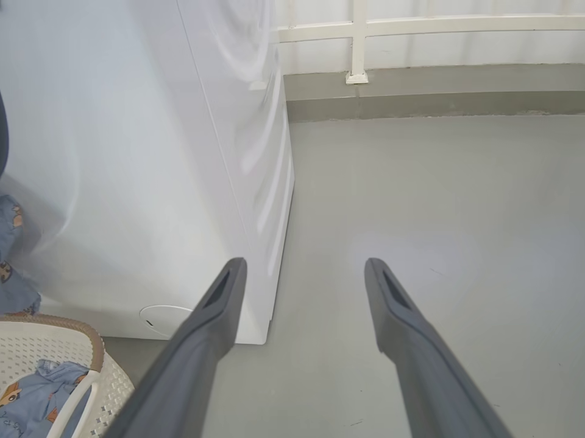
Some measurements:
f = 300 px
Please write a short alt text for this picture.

A gripper's view of a white appliance and a laundry basket on a grey floor, with a railing behind.

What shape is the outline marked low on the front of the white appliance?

It is a rounded, oval outline.

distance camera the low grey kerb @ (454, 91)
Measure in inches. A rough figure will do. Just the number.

34

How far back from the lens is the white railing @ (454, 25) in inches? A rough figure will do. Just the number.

33

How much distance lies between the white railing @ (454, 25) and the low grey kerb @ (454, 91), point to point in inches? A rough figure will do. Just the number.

7

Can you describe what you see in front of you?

I see a white appliance that looks like a front-loading washing machine standing on a smooth grey floor, with patterned blue fabric at its left edge. A pale laundry basket holding similar fabric is in the lower left corner. At the back, a cream-white railing stands on a low ledge, and my two dark gripper fingers reach in from the bottom.

